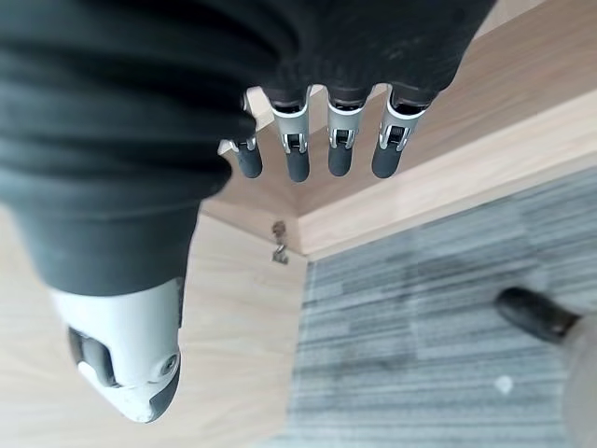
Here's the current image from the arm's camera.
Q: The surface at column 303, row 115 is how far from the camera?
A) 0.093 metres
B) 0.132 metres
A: B) 0.132 metres
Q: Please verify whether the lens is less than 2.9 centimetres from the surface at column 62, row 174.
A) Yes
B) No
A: B) No
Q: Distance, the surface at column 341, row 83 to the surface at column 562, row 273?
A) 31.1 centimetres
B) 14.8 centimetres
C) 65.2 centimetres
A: C) 65.2 centimetres
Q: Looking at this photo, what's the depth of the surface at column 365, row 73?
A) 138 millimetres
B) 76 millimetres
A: B) 76 millimetres
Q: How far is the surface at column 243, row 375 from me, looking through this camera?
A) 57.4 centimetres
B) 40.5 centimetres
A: A) 57.4 centimetres
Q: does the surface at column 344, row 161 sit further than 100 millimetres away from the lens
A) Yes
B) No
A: A) Yes
